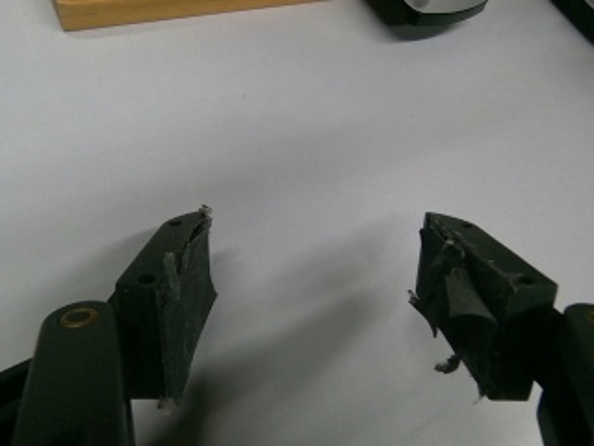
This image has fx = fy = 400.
3D distance between point 409,39 and point 437,298 (metres): 0.137
point 134,376–point 119,272 distance (metres): 0.043
less depth (point 433,307 vs point 134,376): point 134,376
point 568,108 range from camera (metres): 0.193
